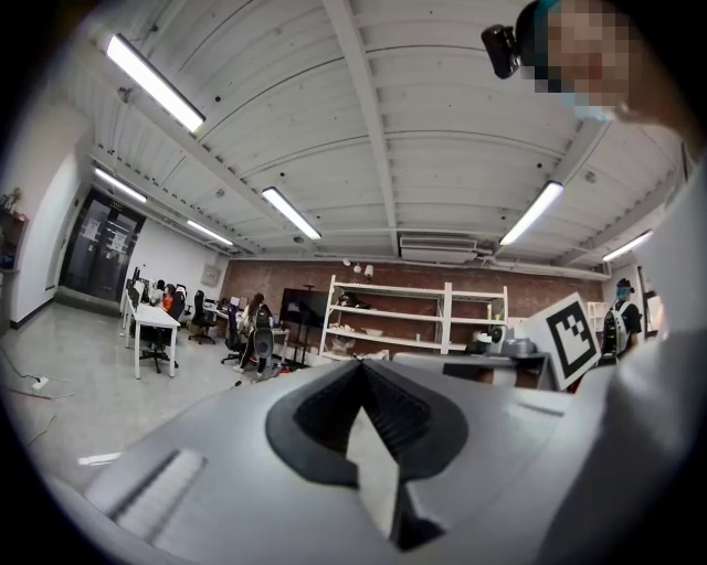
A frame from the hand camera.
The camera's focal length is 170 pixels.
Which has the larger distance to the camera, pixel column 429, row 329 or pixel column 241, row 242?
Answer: pixel column 241, row 242
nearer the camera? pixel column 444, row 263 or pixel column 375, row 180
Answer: pixel column 375, row 180
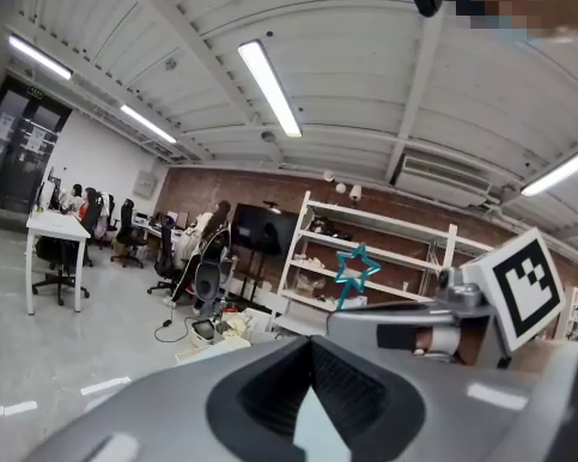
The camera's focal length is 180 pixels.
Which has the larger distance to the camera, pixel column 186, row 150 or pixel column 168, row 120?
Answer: pixel column 186, row 150
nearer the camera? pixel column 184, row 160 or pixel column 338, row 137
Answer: pixel column 338, row 137
